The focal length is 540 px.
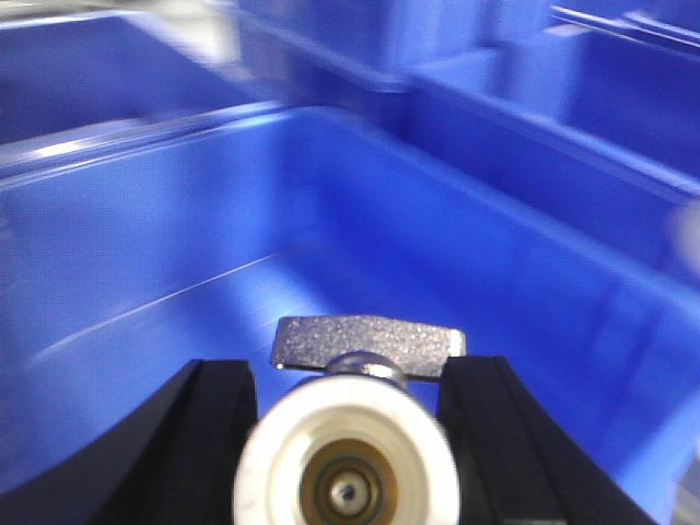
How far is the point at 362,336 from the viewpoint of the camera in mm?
114

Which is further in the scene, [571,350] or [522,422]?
[571,350]

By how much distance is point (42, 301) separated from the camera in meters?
0.452

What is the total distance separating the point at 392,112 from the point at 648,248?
32.9 cm

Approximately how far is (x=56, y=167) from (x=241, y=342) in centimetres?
21.3

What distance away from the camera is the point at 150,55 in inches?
29.66

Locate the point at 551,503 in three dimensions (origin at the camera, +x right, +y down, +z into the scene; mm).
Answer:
(28, 34, 69)

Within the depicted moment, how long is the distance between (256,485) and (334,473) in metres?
0.013

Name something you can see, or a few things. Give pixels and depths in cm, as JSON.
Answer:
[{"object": "grey metal handle", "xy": [366, 342], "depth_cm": 11.3}, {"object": "valve", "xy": [345, 465], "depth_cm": 9.0}, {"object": "blue box", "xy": [164, 252], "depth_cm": 50.4}]

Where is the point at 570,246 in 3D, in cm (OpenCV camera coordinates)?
(16.1, 0.5, 36.6)

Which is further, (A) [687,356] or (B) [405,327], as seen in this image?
(A) [687,356]

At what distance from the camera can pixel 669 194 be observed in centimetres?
43.9

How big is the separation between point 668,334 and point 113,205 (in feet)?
1.375

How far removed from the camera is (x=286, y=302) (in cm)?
53.5

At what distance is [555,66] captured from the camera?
777mm

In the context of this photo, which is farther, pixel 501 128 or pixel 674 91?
pixel 674 91

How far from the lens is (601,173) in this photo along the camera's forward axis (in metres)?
0.479

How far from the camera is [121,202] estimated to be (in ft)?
1.497
